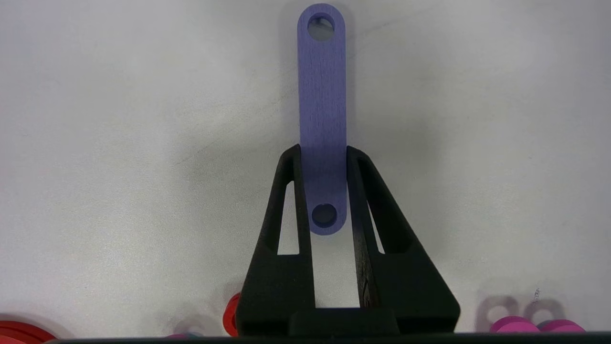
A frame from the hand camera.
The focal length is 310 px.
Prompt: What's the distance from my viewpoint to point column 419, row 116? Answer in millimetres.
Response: 123 millimetres

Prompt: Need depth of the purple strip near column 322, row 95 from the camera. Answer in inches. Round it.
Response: 4 inches

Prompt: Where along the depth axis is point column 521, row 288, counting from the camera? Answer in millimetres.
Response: 133 millimetres

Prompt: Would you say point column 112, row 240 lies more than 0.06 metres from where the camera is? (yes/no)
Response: yes

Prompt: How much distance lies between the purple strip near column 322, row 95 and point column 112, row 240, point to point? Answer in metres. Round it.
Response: 0.11 metres

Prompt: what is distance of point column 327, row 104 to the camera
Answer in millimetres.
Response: 110 millimetres

